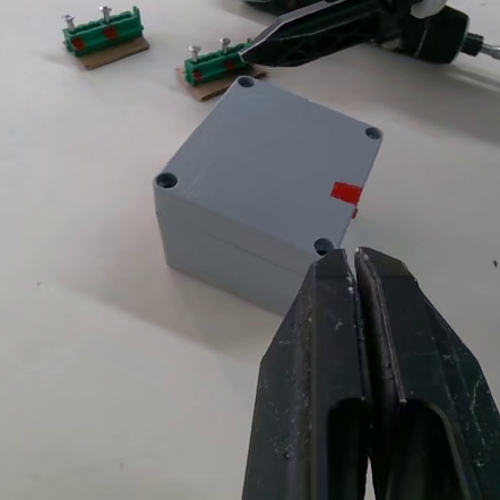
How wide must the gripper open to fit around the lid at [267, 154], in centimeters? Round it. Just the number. 7
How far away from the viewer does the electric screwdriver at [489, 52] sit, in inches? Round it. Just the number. 13
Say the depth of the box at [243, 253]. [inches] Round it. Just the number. 7
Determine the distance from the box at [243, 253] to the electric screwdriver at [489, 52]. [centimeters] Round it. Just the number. 26
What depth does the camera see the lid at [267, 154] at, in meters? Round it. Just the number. 0.18
